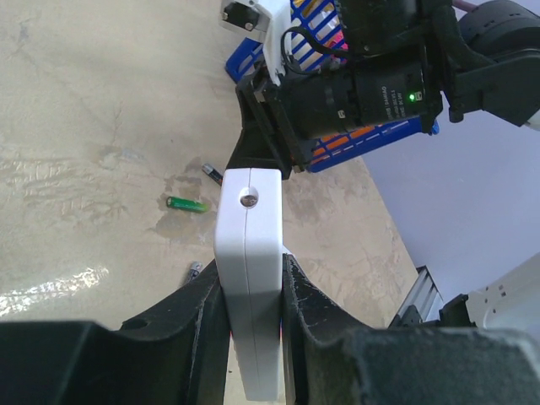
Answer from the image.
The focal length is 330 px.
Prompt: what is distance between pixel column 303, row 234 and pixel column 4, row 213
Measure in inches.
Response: 13.7

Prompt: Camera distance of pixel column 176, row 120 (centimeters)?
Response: 38.1

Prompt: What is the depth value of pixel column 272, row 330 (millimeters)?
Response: 122

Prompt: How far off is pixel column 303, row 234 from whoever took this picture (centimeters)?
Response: 48.2

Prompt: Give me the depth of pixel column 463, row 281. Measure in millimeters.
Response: 774

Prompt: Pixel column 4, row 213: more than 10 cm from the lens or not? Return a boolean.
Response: true

